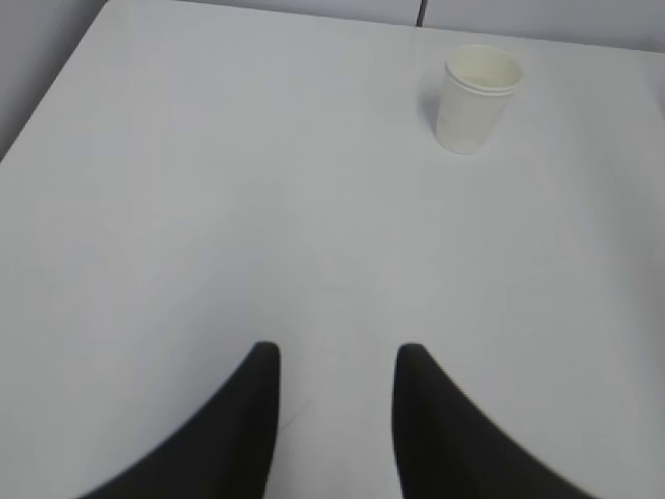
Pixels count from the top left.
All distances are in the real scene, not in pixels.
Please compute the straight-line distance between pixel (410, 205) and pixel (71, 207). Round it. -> Close to 12 inches.
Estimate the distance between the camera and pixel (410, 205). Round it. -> 18 inches or so.
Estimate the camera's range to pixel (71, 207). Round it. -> I'd say 17 inches.
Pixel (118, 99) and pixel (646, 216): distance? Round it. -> They're about 21 inches apart.
